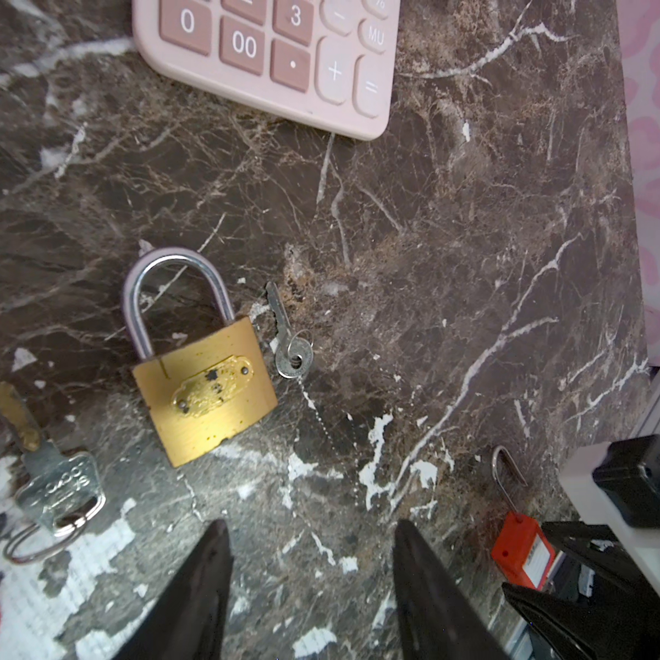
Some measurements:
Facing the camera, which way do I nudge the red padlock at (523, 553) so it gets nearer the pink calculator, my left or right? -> right
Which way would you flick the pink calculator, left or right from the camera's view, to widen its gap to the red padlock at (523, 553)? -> left
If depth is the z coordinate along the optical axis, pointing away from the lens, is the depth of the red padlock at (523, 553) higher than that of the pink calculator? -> yes
